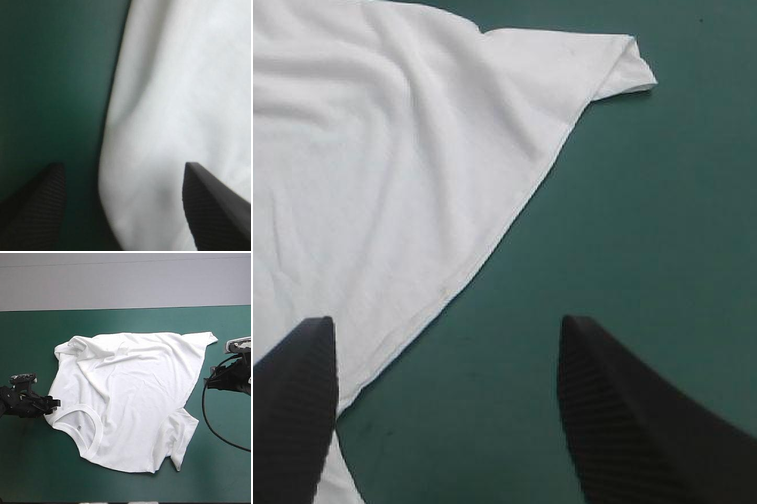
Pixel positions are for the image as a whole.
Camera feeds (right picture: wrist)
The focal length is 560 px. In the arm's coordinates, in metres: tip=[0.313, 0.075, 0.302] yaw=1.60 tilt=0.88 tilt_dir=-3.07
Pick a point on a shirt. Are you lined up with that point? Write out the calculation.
Shirt: at (279, 166)
Where the gripper would land, going straight down: (458, 465)
Error right in the image ~ -0.127 m
Error up in the image ~ 0.196 m
Image right, in the arm's axes = (cos(yaw), sin(yaw)) = (cos(1.60), sin(1.60)) = (-0.029, 1.000)
Image up, in the arm's axes = (-sin(yaw), cos(yaw)) = (-1.000, -0.029)
Move = error right * image right + error up * image up = -0.127 * (-0.029, 1.000) + 0.196 * (-1.000, -0.029) = (-0.192, -0.133) m
Goal = tip + move = (0.313, 0.075) + (-0.192, -0.133) = (0.121, -0.058) m
Length of the move = sqrt((-0.192)**2 + (-0.133)**2) = 0.234 m
Lined up (within 0.02 m)? 0.234 >= 0.02, so no
